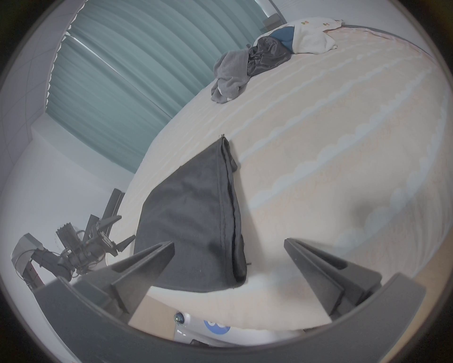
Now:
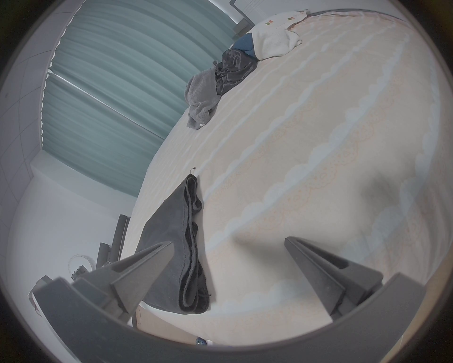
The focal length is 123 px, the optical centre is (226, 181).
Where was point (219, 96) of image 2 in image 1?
[248, 76]
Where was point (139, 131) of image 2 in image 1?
[148, 105]
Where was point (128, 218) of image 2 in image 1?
[122, 193]
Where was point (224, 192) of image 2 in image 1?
[269, 153]
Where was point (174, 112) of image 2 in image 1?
[187, 92]
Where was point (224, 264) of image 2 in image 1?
[274, 223]
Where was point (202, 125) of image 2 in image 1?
[229, 100]
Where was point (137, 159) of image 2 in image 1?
[141, 134]
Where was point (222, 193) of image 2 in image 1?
[265, 154]
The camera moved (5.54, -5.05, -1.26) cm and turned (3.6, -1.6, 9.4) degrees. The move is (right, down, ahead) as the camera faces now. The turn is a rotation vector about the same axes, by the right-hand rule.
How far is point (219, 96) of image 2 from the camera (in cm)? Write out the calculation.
In image 1: (248, 76)
Lens distortion: too large to triangulate
Depth by eye ≈ 38.3 cm
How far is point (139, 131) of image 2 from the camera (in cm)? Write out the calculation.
In image 1: (148, 105)
Lens distortion: too large to triangulate
Depth by eye ≈ 138.3 cm
